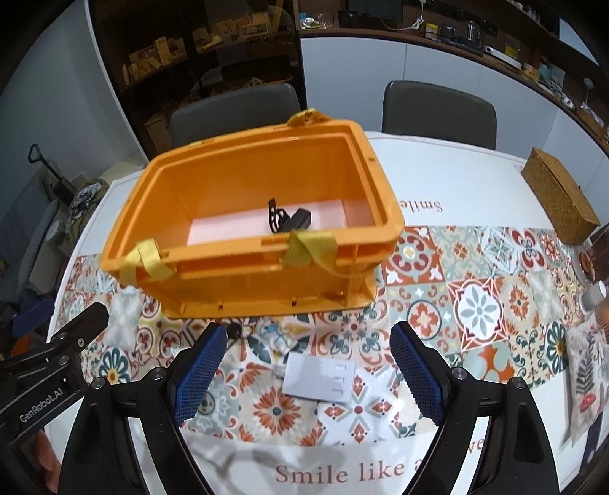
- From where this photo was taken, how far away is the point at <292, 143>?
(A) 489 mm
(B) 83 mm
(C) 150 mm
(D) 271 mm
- D
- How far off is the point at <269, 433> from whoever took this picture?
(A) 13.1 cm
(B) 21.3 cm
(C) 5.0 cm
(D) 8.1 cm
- B
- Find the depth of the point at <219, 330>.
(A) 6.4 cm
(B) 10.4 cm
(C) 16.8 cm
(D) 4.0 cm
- B
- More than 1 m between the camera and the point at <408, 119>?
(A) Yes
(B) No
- B
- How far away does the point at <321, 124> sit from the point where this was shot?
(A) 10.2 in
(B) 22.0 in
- A
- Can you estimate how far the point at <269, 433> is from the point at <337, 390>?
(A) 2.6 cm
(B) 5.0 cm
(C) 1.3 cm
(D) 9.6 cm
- D
